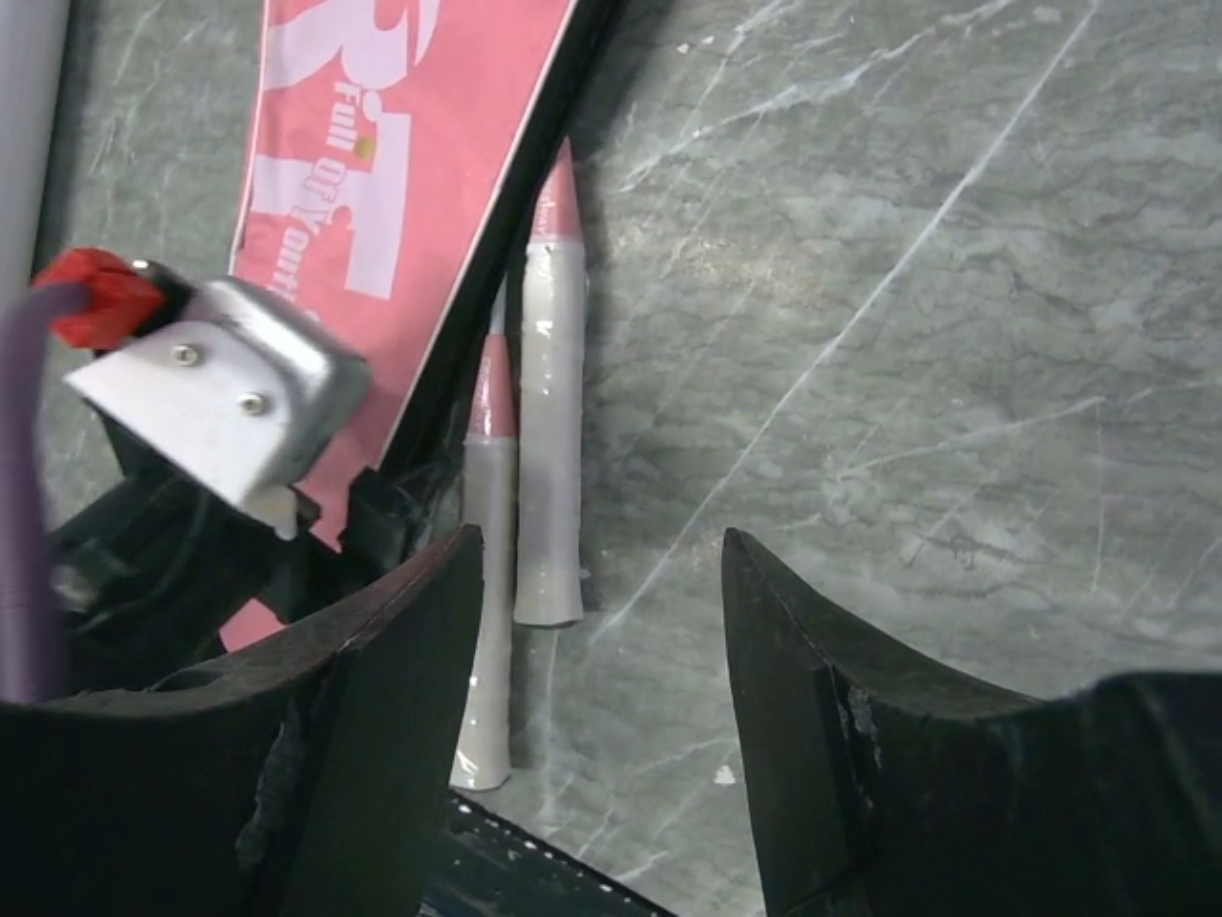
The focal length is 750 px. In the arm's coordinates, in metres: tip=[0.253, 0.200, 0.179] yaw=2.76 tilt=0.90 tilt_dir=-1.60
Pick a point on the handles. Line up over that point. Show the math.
Handles: pixel (548, 440)
Where the gripper would land: (783, 481)
Error right in the image ~ -0.092 m
Error up in the image ~ 0.016 m
Image right, in the arm's axes = (cos(yaw), sin(yaw)) = (cos(2.76), sin(2.76)) = (-0.928, 0.372)
Image up, in the arm's axes = (-sin(yaw), cos(yaw)) = (-0.372, -0.928)
Move = error right * image right + error up * image up = -0.092 * (-0.928, 0.372) + 0.016 * (-0.372, -0.928) = (0.079, -0.049) m
Target = tip + move = (0.253, 0.200) + (0.079, -0.049) = (0.332, 0.151) m
Distance to move = sqrt(0.079**2 + (-0.049)**2) = 0.093 m
Lined up to begin with (within 0.02 m)? 0.093 >= 0.02, so no
